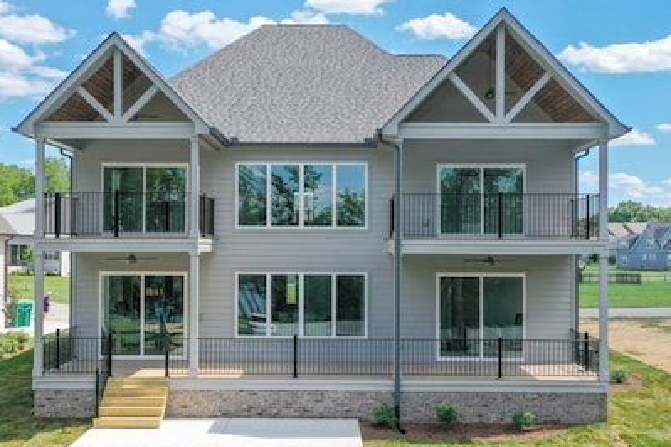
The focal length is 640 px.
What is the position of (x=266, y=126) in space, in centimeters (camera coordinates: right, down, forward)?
(-187, -262, 1744)

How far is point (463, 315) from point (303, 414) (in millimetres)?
5230

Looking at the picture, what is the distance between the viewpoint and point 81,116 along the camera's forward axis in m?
16.6

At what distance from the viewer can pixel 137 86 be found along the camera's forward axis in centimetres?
1740

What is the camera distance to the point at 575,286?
17234mm

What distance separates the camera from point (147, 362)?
1682cm

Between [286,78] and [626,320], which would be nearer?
[286,78]

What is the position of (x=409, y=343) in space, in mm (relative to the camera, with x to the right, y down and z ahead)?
(1984, 3223, 17166)

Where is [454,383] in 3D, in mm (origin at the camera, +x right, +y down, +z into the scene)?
(2725, 3664, 14604)

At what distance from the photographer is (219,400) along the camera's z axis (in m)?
14.7

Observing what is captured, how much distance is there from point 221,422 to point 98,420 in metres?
2.66

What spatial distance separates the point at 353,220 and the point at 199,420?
6.46m

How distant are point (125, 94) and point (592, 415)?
14155mm

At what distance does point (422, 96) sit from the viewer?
48.1 ft

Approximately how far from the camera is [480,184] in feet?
56.5

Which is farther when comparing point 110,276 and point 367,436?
point 110,276

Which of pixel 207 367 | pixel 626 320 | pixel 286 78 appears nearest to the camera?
pixel 207 367

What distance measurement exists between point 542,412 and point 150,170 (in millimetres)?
11573

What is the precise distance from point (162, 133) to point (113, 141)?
305 centimetres

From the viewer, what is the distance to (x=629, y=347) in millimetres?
24754

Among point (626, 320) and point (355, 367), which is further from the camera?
point (626, 320)

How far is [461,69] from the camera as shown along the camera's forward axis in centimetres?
1719

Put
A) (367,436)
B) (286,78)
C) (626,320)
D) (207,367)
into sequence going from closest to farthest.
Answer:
(367,436)
(207,367)
(286,78)
(626,320)
